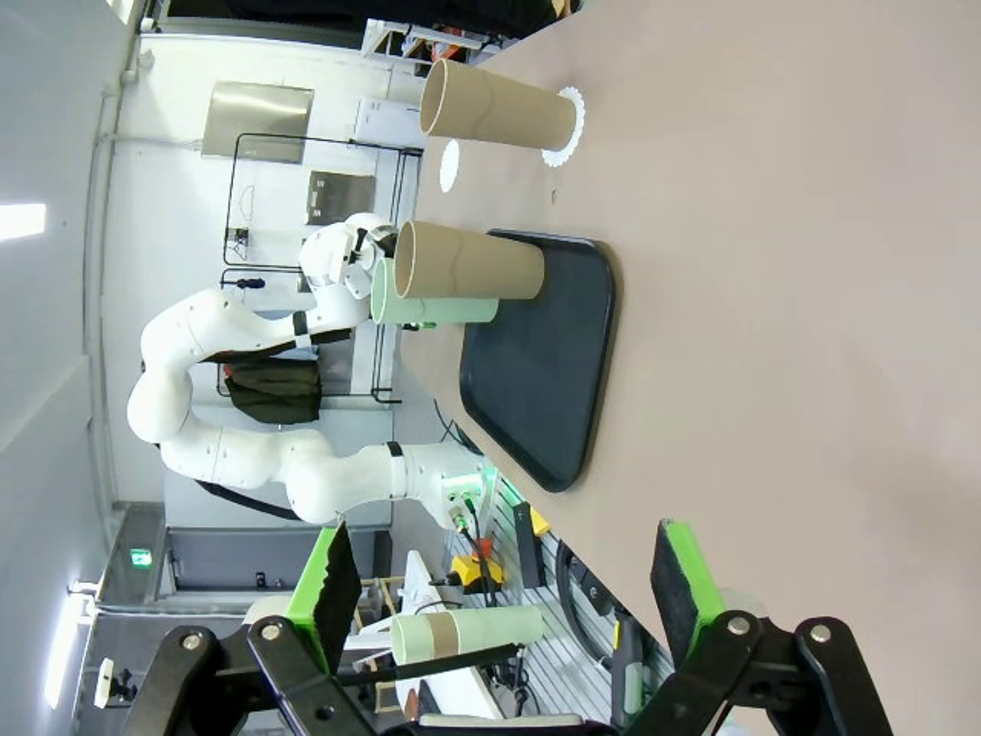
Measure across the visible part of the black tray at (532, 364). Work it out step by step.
Actual span ≈ 26.4 cm
Edge pixels: (515, 460), (555, 236)
Span in the image = √((555 − 515)² + (460 − 236)²) = 228 px
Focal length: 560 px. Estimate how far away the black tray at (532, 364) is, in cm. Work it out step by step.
Distance = focal length × actual span ÷ span in the image = 560 × 26.4 ÷ 228 = 64.8 cm
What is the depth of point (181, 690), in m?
0.069
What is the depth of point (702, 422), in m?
0.399
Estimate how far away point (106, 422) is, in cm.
377.9
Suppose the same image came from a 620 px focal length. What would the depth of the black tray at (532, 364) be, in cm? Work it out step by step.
Distance = focal length × actual span ÷ span in the image = 620 × 26.4 ÷ 228 = 71.8 cm
